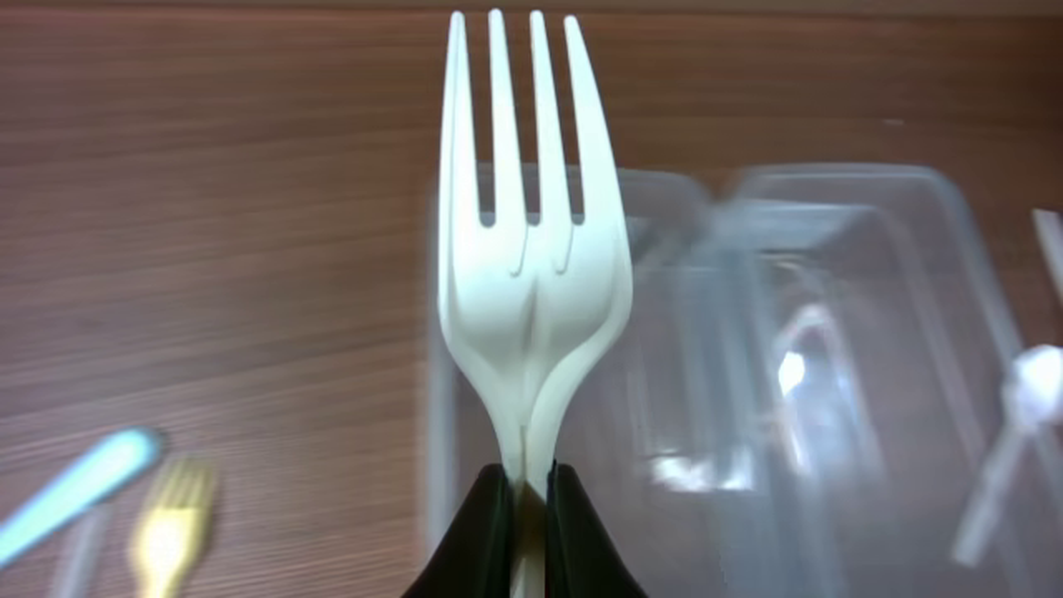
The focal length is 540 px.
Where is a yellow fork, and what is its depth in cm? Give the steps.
Location: (171, 525)
Endpoints: (139, 521), (203, 537)
Size in the image = √((203 − 139)² + (537 − 521)²) = 66 px
True size ≈ 3.2 cm
Depth = focal length × true size ÷ size in the image = 540 × 3.2 ÷ 66 = 26.2 cm
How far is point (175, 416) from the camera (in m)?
0.276
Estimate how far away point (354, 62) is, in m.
0.357
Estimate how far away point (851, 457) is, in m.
0.334
